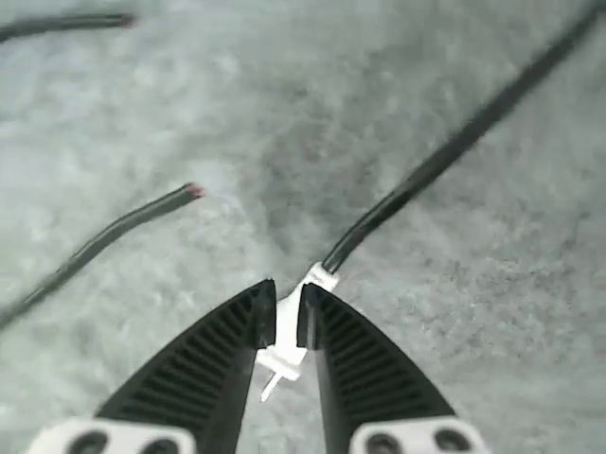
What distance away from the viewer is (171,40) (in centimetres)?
13.6

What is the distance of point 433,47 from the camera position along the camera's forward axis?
0.122 meters

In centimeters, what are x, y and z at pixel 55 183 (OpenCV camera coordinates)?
(-9.1, -1.4, 16.1)

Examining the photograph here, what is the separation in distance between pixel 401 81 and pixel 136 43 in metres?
0.084

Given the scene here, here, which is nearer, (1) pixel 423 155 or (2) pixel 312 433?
(1) pixel 423 155

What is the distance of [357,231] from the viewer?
0.476ft

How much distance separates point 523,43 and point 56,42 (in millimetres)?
144

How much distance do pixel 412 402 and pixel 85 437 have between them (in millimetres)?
59

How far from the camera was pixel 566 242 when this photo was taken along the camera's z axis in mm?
133

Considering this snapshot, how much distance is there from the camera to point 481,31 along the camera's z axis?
118 mm

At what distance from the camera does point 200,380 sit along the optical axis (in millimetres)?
89

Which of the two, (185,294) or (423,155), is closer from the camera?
(423,155)

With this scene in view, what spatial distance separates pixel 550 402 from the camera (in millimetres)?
153

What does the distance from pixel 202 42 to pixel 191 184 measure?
0.047 meters

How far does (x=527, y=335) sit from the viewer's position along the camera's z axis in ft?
0.478

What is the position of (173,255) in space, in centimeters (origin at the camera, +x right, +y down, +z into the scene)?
(-4.7, 1.3, 16.1)

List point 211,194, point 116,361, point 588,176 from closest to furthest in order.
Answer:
point 588,176, point 211,194, point 116,361

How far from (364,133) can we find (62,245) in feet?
0.407

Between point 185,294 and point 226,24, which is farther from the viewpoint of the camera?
point 185,294

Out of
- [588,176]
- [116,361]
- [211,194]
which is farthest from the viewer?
[116,361]

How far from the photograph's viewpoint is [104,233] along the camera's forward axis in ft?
0.541

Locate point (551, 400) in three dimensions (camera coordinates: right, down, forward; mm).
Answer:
(89, 63, 152)

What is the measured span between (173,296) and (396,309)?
0.084m
